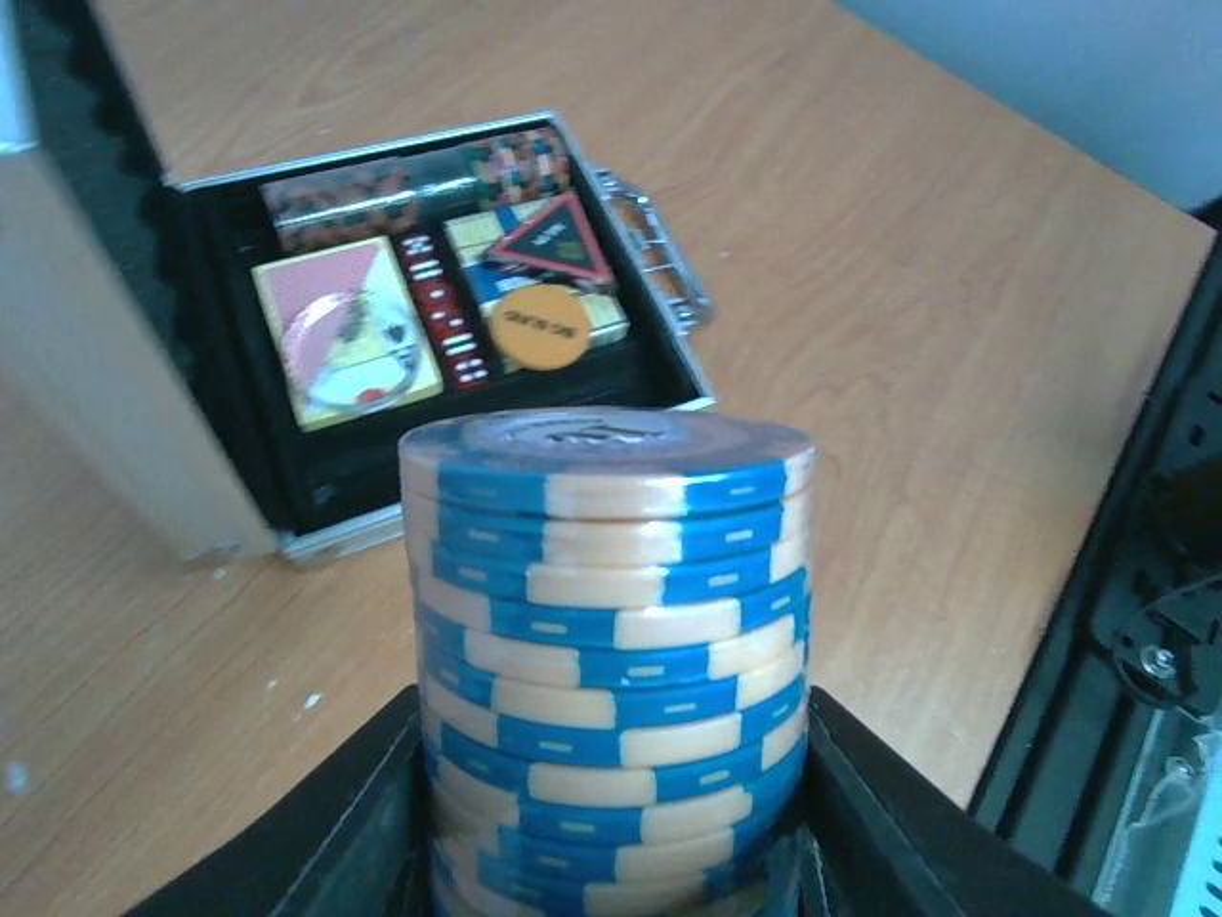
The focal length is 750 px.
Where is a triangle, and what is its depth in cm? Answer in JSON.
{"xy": [550, 239], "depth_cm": 38.1}
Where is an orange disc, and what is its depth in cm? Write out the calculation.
Pixel: (531, 329)
Endpoints: (489, 327), (592, 327)
Apparent size = 592 − 489 = 103 px
Actual size ≈ 5.0 cm
Distance = focal length × actual size / apparent size = 750 × 5.0 / 103 = 36.4 cm
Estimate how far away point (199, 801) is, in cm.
29.0
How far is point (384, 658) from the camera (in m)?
0.322
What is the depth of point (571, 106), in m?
0.478
